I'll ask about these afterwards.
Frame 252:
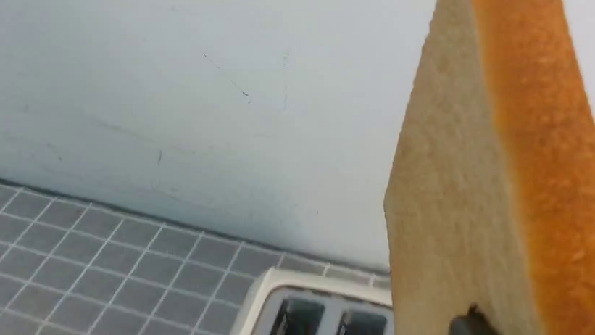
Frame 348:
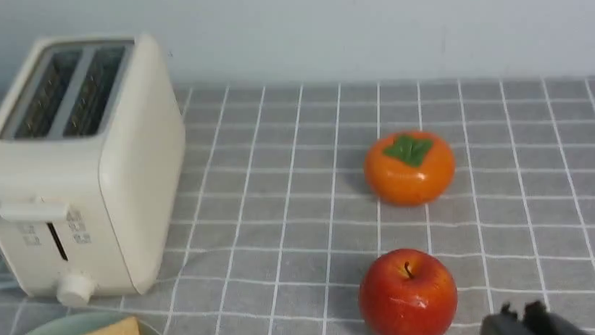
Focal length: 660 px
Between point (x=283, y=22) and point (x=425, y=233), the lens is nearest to point (x=425, y=233).
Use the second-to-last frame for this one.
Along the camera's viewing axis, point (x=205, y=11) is 0.502 meters out.
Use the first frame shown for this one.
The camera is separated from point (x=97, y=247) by 0.713 meters.
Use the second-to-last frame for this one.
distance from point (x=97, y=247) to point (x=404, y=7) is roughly 0.439 meters
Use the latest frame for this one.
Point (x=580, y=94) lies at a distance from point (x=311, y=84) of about 0.316 meters.
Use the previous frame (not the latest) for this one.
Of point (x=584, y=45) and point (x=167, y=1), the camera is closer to point (x=584, y=45).
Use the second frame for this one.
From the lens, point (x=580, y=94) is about 0.785 meters away.
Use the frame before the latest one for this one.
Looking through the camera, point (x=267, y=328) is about 0.423 meters away.
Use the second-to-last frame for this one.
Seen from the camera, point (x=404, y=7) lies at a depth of 0.448 meters.
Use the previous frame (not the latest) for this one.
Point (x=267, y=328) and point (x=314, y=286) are 0.045 meters apart.
